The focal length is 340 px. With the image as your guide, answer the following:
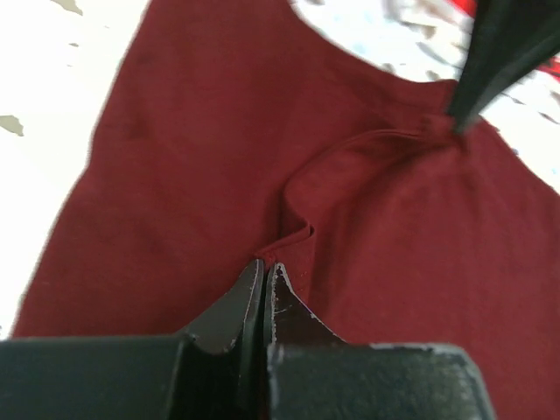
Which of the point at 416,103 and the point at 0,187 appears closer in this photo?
the point at 0,187

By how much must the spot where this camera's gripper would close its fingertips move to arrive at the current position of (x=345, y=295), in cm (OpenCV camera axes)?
(3.9, 1.9, 3.1)

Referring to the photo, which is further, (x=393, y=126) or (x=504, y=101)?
(x=504, y=101)

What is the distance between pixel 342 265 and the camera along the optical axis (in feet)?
0.600

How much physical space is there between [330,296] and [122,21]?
17.9 centimetres

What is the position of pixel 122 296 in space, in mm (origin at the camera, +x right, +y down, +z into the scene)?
(-67, 34, 139)

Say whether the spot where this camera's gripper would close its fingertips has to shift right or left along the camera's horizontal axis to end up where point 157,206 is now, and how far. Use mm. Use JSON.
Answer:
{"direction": "left", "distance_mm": 49}

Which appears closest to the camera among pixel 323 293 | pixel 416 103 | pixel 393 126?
pixel 323 293

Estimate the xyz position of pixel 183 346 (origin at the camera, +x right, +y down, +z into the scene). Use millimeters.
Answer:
(-11, 14, 37)

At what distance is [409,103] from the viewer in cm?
24.8

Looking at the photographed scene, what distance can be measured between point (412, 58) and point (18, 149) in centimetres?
26.9

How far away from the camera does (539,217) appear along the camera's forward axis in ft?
0.915

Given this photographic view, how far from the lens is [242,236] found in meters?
0.164

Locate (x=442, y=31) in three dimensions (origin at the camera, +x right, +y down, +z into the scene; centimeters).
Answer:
(13.0, -15.0, 27.9)

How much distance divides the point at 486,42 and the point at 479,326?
0.554 feet

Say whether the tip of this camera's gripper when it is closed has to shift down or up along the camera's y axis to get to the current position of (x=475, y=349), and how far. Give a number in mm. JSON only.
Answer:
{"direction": "down", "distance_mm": 62}

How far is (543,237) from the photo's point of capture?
0.902 ft

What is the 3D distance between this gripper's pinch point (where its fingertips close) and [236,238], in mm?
24

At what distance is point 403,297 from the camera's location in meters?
0.200

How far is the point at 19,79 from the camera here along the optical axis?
0.149 metres

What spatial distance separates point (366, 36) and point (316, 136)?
111 mm

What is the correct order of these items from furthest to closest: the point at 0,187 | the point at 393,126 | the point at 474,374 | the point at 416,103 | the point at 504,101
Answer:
the point at 504,101, the point at 416,103, the point at 393,126, the point at 0,187, the point at 474,374

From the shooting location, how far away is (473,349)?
21.1cm

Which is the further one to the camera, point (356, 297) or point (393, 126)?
point (393, 126)

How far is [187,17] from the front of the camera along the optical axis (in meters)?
0.182

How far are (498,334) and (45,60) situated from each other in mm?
301
